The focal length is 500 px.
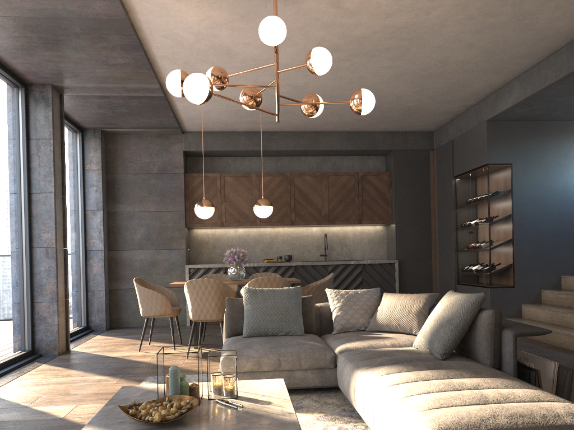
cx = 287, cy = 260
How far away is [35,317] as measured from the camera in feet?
17.9

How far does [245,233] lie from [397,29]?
4565 millimetres

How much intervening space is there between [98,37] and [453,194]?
5293 millimetres

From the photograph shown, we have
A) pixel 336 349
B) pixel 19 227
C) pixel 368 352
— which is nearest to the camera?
pixel 368 352

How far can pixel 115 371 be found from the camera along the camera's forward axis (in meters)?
4.64

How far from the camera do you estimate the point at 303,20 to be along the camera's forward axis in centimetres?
423

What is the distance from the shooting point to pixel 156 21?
419cm

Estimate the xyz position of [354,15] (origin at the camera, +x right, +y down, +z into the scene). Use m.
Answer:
(0.57, -2.06, 4.17)

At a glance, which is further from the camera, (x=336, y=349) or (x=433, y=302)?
(x=433, y=302)

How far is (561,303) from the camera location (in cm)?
613

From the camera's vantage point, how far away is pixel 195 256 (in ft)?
27.2

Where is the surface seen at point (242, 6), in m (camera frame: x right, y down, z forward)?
(-0.35, -2.04, 3.98)

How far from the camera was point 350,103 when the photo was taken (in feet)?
12.1

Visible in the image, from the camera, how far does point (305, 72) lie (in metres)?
5.42

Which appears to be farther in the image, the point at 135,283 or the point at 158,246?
the point at 158,246

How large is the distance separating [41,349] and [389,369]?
4.22 metres

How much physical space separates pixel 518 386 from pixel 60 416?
2833mm

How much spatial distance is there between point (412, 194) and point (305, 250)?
6.56 feet

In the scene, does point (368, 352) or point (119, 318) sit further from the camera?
point (119, 318)

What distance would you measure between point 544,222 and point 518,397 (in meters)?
5.03

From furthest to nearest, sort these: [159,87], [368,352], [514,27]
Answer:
[159,87], [514,27], [368,352]

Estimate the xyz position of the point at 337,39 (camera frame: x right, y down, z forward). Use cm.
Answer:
(47, -206, 462)

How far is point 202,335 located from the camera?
22.0ft
